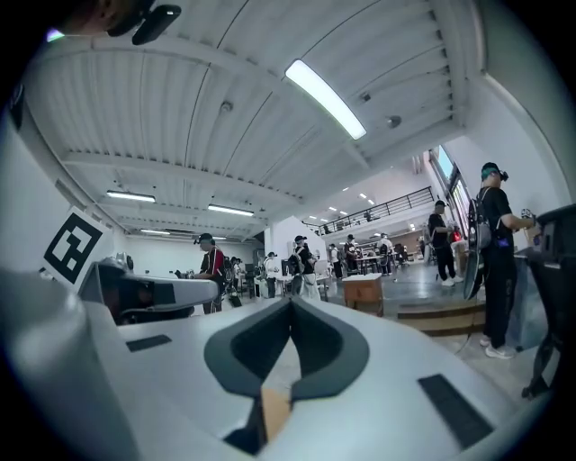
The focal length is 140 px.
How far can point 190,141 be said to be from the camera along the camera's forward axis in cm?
150.0

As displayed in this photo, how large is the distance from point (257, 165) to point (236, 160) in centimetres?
39.5

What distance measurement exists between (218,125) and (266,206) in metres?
2.71

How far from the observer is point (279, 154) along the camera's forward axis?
2116 mm

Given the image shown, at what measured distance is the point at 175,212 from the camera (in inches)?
124.90

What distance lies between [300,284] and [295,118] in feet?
9.03

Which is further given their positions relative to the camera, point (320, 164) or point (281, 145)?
point (320, 164)

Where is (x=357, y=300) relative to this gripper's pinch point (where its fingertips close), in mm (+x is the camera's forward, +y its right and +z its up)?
(1968, 1168, -1155)

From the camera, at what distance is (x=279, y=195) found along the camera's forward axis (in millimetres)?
3302

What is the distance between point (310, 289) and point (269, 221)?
314.7 cm

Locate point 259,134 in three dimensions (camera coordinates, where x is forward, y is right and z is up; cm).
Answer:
(167.7, -44.7, 137.7)

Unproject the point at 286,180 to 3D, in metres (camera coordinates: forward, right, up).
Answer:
(2.881, -0.095, 1.109)

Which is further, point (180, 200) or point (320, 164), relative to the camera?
point (180, 200)

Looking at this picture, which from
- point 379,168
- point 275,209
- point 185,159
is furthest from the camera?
point 275,209

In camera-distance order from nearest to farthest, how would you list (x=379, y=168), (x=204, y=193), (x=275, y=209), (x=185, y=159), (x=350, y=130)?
(x=350, y=130), (x=185, y=159), (x=379, y=168), (x=204, y=193), (x=275, y=209)

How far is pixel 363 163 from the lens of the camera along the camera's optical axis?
223.9 cm

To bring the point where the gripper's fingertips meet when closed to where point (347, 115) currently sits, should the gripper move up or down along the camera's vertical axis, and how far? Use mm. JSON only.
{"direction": "up", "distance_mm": 1359}

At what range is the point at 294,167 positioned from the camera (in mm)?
2493

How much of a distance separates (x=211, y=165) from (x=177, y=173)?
2.061 feet

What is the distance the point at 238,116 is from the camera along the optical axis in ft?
4.39

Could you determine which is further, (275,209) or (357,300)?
(275,209)

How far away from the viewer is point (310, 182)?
303.6 centimetres

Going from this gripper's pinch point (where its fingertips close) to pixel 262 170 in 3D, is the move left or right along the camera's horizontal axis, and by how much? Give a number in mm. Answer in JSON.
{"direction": "left", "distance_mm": 544}

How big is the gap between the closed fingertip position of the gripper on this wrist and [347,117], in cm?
187.3

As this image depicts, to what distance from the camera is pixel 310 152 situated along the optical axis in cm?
213.2

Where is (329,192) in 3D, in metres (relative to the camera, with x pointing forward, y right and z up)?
(3.105, 0.928, 0.923)

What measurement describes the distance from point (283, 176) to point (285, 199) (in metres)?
0.81
